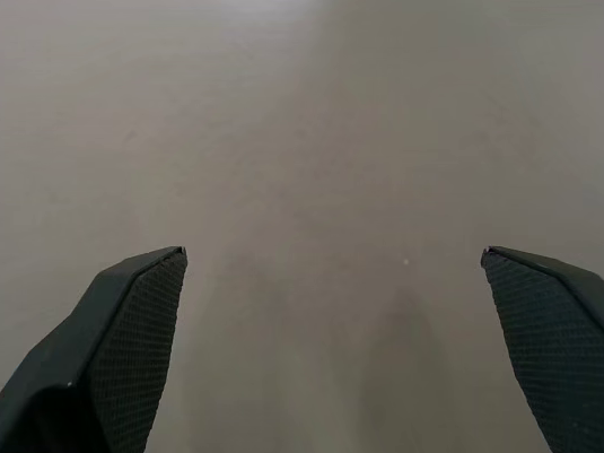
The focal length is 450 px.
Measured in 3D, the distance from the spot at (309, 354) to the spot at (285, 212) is 1.7 inches.
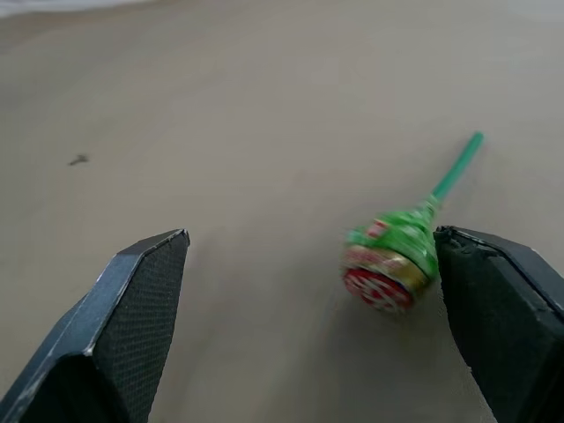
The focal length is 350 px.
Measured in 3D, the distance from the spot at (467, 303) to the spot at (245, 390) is 2.2 inches.
